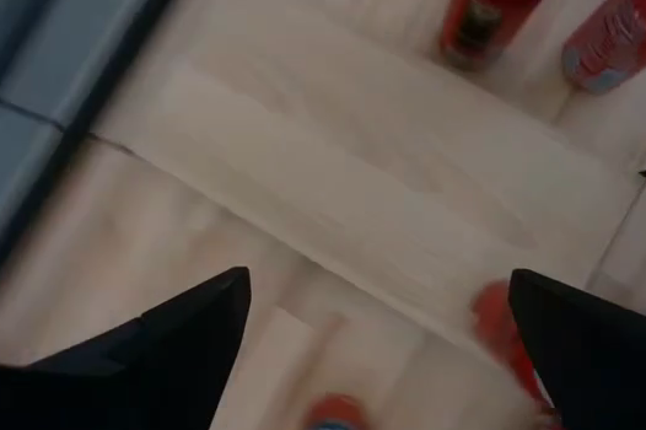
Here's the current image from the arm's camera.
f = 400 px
Suppose the right side of the image were blacked out. Would the red cola can @ (485, 17) be hidden? yes
Taking the red cola can @ (485, 17) as zero, is the gripper's sideways error toward the camera's right or left? left
